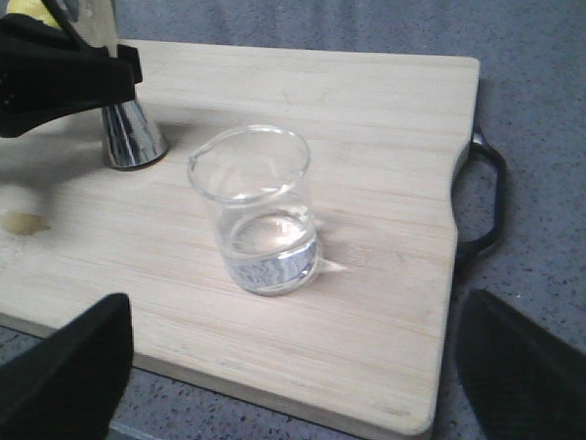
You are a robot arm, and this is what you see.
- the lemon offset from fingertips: 21 centimeters left, 8 centimeters up, 31 centimeters forward.
